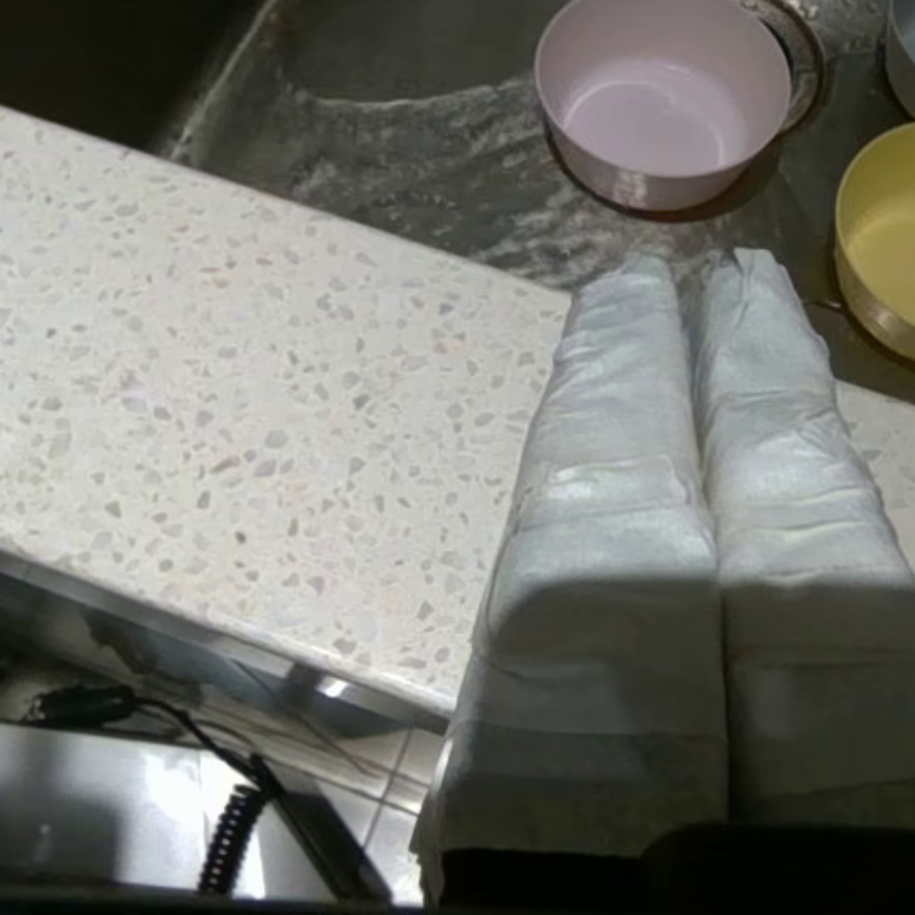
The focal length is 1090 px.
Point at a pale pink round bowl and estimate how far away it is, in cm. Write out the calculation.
Position in the image: (663, 78)
Endpoints: (564, 7), (744, 168)
Span in the image = √((744 − 564)² + (168 − 7)²) = 241 px
Real span ≈ 12.1 cm
Depth = focal length × real span / span in the image = 1090 × 12.1 / 241 = 54.7 cm
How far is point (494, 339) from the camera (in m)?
0.25
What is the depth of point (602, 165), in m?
0.52
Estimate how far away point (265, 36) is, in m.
0.59
